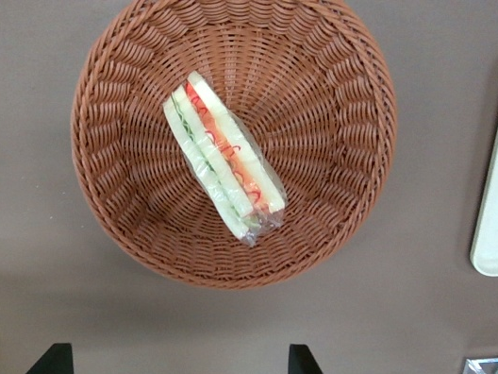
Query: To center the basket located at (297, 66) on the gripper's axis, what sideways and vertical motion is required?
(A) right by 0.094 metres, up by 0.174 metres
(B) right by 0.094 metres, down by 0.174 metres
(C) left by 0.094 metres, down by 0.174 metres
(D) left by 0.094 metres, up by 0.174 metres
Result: A
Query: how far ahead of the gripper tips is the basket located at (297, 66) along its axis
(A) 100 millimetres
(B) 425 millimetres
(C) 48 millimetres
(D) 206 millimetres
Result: D
